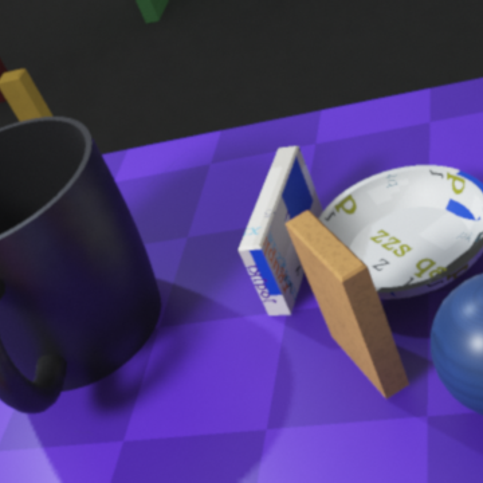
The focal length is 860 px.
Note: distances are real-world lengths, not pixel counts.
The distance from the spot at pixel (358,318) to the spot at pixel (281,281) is 2.3 in.
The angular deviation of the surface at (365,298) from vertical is 0°.
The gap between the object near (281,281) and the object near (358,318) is 0.8 in.
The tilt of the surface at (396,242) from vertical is 90°.
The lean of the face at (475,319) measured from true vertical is 66°.
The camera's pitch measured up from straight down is 53°.
